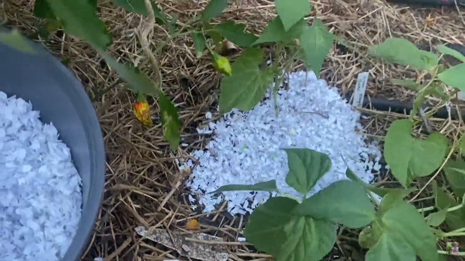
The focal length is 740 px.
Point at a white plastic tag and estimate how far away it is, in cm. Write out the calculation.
Position in the image: (360, 89)
Edge pixels: (356, 106), (364, 71)
Span in the image = sqrt((364 - 356)^2 + (106 - 71)^2) = 36 px
Actual span ≈ 6.1 cm
Depth = focal length * actual span / span in the image = 740 * 6.1 / 36 = 125.4 cm
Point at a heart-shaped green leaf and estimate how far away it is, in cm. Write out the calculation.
Position in the image: (340, 205)
Edge pixels: (297, 206), (372, 205)
Span in the image = sqrt((372 - 297)^2 + (206 - 205)^2) = 75 px
Actual span ≈ 9.9 cm
Depth = focal length * actual span / span in the image = 740 * 9.9 / 75 = 97.7 cm
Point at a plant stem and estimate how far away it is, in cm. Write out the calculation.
Position in the image: (276, 75)
Edge pixels: (276, 115), (278, 42)
Span in the image = sqrt((278 - 276)^2 + (115 - 42)^2) = 73 px
Actual span ≈ 11.4 cm
Depth = focal length * actual span / span in the image = 740 * 11.4 / 73 = 115.6 cm
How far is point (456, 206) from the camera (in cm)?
108.2
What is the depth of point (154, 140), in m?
1.194
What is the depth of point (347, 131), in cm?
121.5
